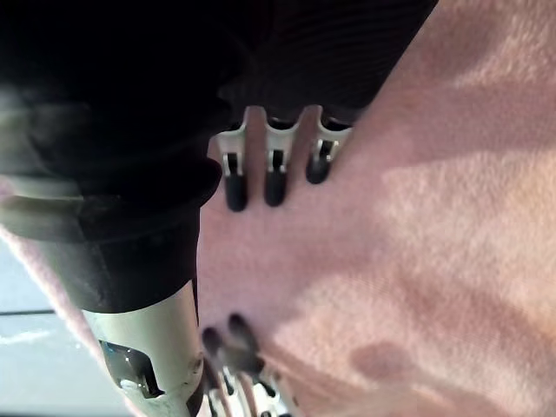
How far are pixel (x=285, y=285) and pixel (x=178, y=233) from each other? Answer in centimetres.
12.1 centimetres
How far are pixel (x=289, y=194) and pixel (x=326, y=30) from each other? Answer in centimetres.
10.4 centimetres
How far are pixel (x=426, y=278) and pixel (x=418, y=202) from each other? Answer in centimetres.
4.9 centimetres
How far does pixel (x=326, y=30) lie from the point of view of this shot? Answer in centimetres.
5.0 centimetres
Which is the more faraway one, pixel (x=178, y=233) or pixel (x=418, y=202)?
Pixel (x=418, y=202)
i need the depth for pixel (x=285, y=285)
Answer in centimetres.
17.4 centimetres
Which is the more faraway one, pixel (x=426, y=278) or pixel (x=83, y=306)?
Pixel (x=426, y=278)
